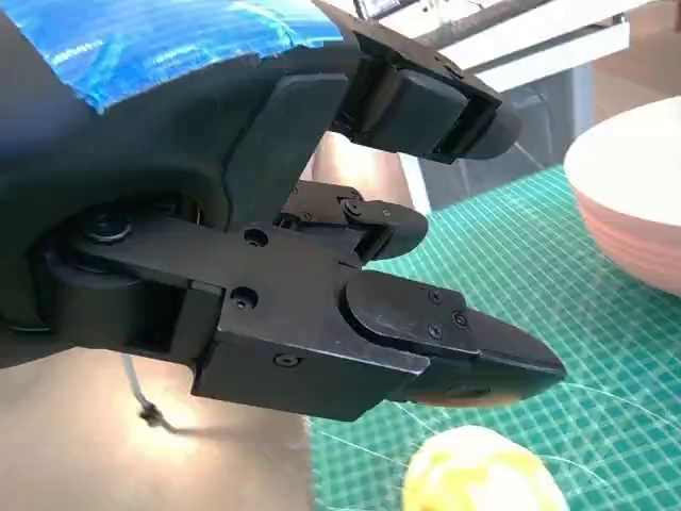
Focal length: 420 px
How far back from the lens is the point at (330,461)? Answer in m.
0.278 m, roughly.
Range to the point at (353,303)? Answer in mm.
Looks like 72 mm.
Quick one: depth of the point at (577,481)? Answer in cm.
21.9 cm, roughly.
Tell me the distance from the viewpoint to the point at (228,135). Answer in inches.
Close to 2.5 in.
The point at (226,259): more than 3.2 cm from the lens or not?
Yes
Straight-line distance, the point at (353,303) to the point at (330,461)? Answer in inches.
9.5 in or so.
